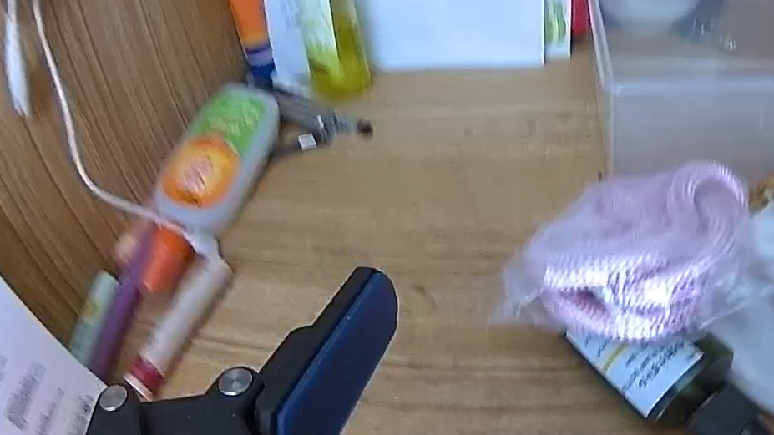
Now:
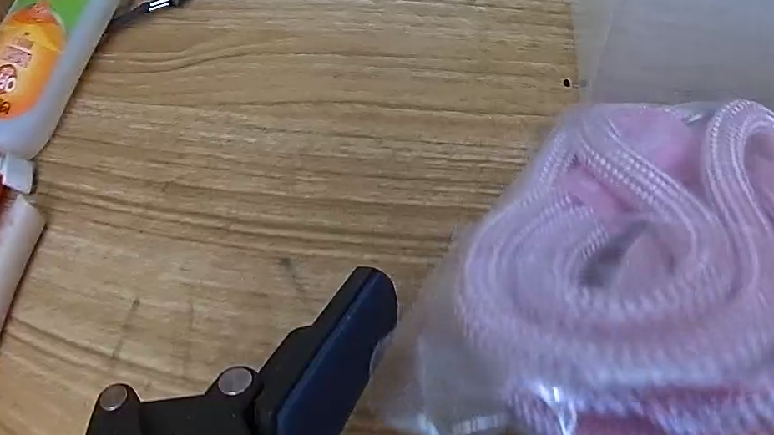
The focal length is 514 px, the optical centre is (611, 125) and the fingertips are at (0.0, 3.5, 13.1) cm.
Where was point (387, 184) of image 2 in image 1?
[488, 243]
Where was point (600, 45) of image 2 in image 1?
[611, 148]
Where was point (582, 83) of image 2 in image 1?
[609, 174]
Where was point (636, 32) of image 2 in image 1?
[638, 137]
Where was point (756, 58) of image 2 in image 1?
[735, 140]
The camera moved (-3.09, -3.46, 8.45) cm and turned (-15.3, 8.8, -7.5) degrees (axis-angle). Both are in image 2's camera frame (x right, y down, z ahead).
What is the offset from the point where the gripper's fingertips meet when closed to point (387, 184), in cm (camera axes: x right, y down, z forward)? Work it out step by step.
In image 1: (488, 243)
Lens distortion: noticeable, but triangulation still works here
Without the rotation = (488, 243) rotated by (15.3, -8.8, 7.5) degrees = (398, 83)
Shift in y = 83 - 184 = -101 px
Pixels from centre = 83 - 125 = -42 px
Depth = (focal length · move down - pixels from centre · move ahead) / shift = (514 · (-3.46) - (-42) · 8.45) / (-101) = (-1778.44 - (-354.9)) / (-101) = -1423.54 / (-101) = 14.1 cm
Right of the camera ≈ -6.6 cm
Down from the camera ≈ 1.7 cm
From the fingertips = (right, down, depth) - fingertips = (-6.6, 1.7, 14.1) - (0.0, 3.5, 13.1) = (-6.6, -1.8, 1.0) cm
If I closed now, would that point be between the fingertips? no
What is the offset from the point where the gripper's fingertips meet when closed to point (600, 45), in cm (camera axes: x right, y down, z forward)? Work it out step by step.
In image 1: (611, 148)
Lens distortion: small
Without the rotation = (611, 148) rotated by (15.3, -8.8, 7.5) degrees = (536, 3)
Shift in x = 536 - 600 = -64 px
Pixels from centre = 536 - 611 = -75 px
Depth = (focal length · move right - pixels from centre · move ahead) / shift = (514 · (-3.09) - (-75) · 8.45) / (-64) = (-1588.26 - (-633.75)) / (-64) = -954.51 / (-64) = 14.9 cm
Right of the camera = (x - centre x) · depth / focal length = (600 - 611) · 14.9 / 514 = -0.3 cm
Down from the camera = (y - centre y) · depth / focal length = (45 - 125) · 14.9 / 514 = -2.3 cm
From the fingertips = (right, down, depth) - fingertips = (-0.3, -2.3, 14.9) - (0.0, 3.5, 13.1) = (-0.3, -5.8, 1.8) cm
If I closed now, would that point be between the fingertips? no
